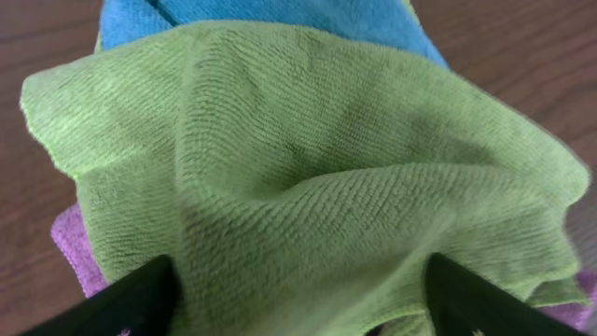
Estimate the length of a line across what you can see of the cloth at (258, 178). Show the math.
Physical size ≈ 24.1 cm
Endpoints: (73, 177), (588, 180)
Size in pixels = √((588 - 73)² + (180 - 177)²) = 515 px
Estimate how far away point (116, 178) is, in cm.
11.3
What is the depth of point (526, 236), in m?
0.099
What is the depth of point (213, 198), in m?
0.080
